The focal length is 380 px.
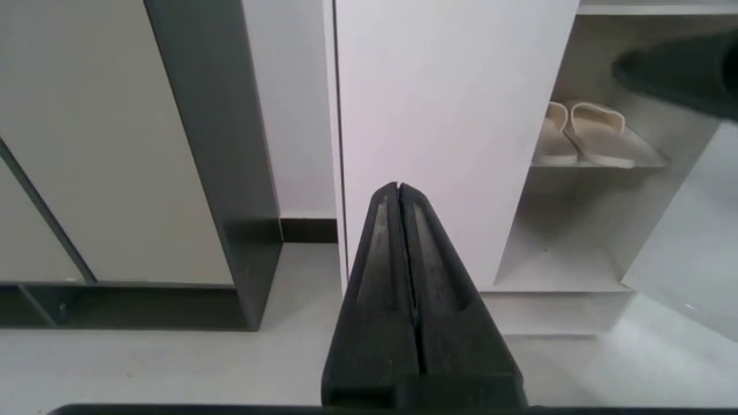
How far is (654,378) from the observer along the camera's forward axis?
2.413ft

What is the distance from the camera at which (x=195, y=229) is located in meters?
0.615

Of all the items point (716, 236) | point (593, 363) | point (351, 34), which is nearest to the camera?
point (351, 34)

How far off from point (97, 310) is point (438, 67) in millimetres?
825

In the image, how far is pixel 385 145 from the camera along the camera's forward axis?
515 millimetres

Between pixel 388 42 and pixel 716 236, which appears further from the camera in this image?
pixel 716 236

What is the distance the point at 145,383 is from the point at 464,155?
711 millimetres

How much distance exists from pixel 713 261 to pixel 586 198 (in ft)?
0.962

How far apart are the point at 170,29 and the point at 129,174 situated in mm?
220

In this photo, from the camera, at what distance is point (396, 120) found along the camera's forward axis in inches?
19.38

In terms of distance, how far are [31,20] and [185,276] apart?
16.39 inches

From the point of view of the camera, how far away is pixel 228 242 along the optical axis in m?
0.642

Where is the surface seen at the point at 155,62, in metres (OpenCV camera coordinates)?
(-0.244, -0.171, 0.451)

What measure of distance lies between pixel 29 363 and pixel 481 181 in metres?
0.912

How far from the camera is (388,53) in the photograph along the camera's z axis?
44.0 cm

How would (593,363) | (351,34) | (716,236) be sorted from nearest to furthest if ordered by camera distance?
(351,34), (716,236), (593,363)

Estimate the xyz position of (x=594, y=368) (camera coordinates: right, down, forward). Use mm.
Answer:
(445, 308, 749)

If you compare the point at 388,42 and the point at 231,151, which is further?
the point at 231,151

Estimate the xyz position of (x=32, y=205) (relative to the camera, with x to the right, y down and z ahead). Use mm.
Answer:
(-512, -6, 599)

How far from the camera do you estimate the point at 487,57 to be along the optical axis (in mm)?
442

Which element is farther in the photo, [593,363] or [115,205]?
[593,363]

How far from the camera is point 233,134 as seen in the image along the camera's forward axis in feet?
2.131

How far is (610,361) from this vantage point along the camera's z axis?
75.8 centimetres
